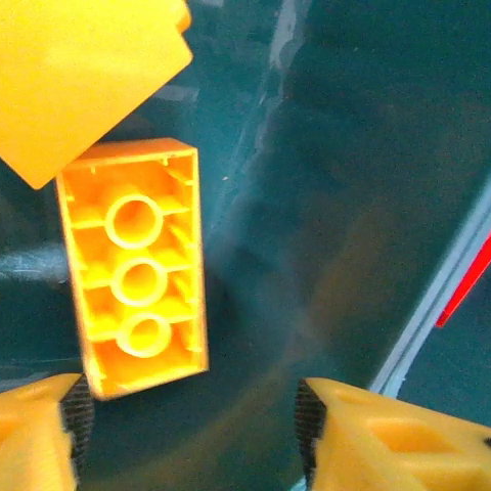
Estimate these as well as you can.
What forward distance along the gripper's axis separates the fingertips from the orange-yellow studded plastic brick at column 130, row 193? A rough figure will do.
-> 2 centimeters.
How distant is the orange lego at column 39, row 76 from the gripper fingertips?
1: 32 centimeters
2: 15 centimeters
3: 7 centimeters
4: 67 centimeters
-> 3
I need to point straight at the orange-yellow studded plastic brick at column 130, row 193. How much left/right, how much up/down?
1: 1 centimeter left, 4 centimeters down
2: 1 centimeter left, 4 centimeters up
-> 2
